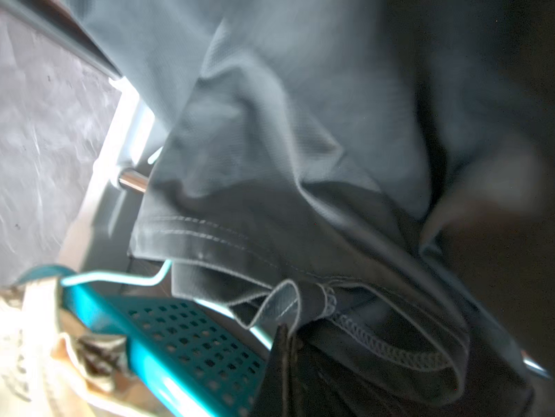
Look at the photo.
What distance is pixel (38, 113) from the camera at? Depth: 12.5 inches.
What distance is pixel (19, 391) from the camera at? Depth: 4.2 inches.
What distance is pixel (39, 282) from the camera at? Depth: 4.5 inches.
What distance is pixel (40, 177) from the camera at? Depth: 12.0 inches.
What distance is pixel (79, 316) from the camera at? Depth: 4.4 inches.
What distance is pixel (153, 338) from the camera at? Depth: 4.0 inches.
